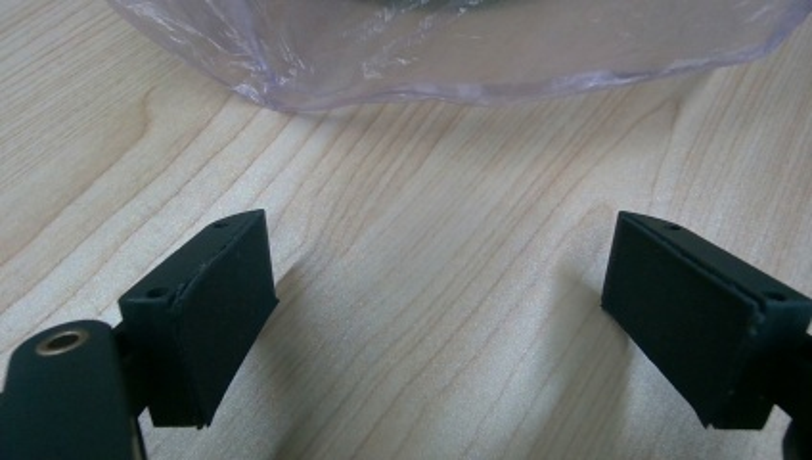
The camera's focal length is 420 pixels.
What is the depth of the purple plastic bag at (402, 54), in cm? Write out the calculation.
Physical size ≈ 19.2 cm
Endpoints: (179, 54), (763, 54)
Size in pixels = 763 − 179 = 584 px
Distance = focal length × physical size ÷ size in pixels = 420 × 19.2 ÷ 584 = 13.8 cm
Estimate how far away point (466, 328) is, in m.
0.098
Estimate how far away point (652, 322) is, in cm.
7.7
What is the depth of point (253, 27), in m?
0.130
